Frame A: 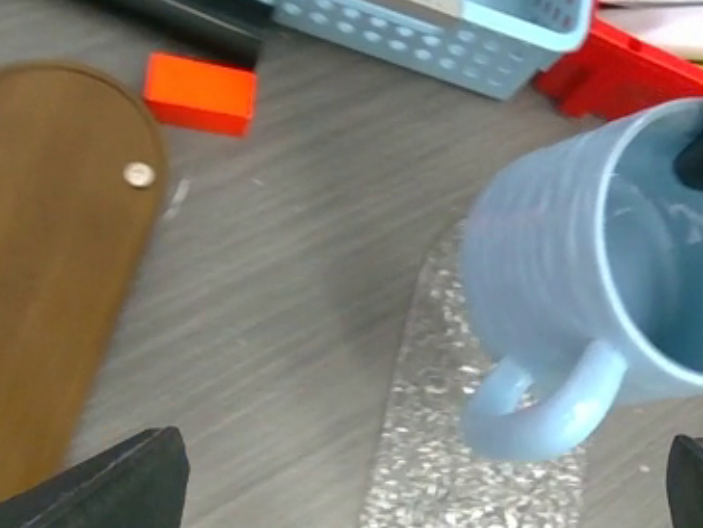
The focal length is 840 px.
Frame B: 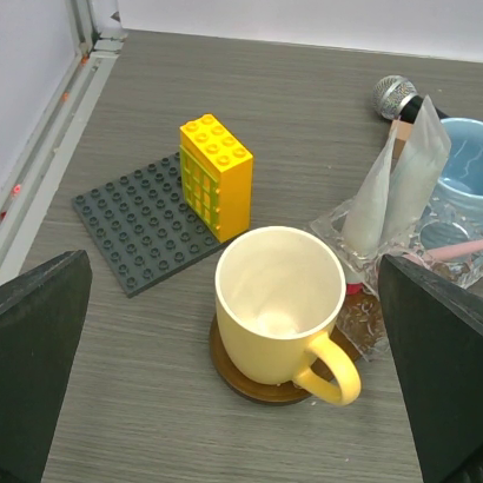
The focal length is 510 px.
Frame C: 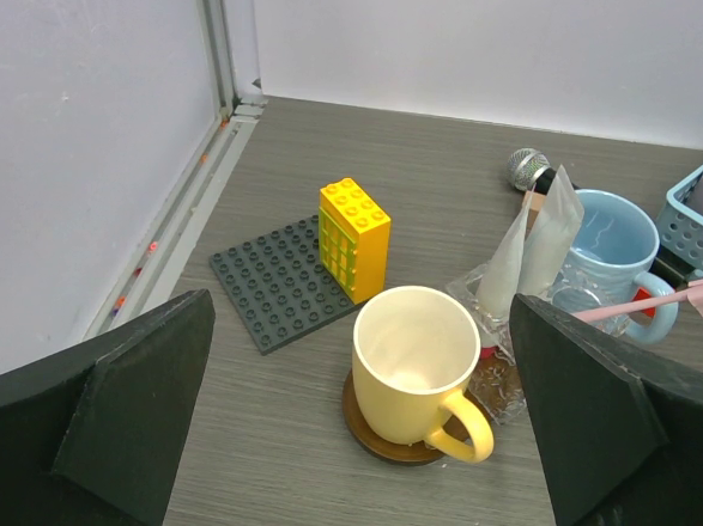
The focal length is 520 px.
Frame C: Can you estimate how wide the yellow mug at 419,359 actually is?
The yellow mug at 419,359: about 8.0 centimetres.

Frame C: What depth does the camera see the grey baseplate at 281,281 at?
Somewhere near 50.4 centimetres.

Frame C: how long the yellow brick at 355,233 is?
close to 11.5 centimetres

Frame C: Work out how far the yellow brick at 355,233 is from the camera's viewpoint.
Looks like 42.7 centimetres.

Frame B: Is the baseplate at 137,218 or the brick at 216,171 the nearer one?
The brick is nearer.

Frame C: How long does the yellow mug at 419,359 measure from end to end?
My estimate is 11.4 centimetres.

